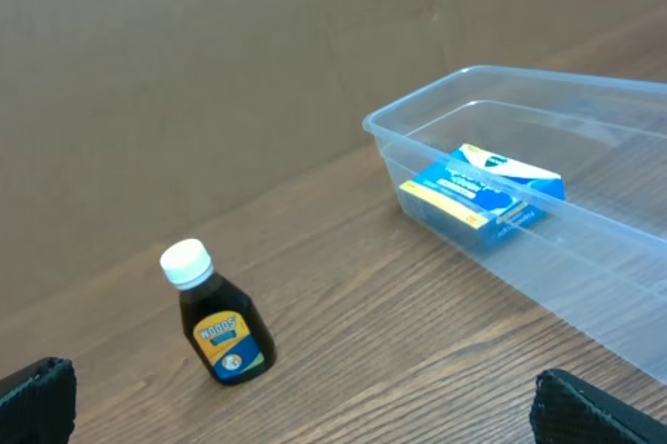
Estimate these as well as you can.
When the container at column 644, row 258 is moved to the bottle, is the motion up or down in the image? Return JSON. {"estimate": "down"}
The container at column 644, row 258 is fixed in place. Closer to the camera or farther from it: which way does the bottle have to go to reach it? Return JSON. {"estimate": "closer"}
Moving the bottle horizontally to reach the container at column 644, row 258: right or left? Return JSON. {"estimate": "right"}
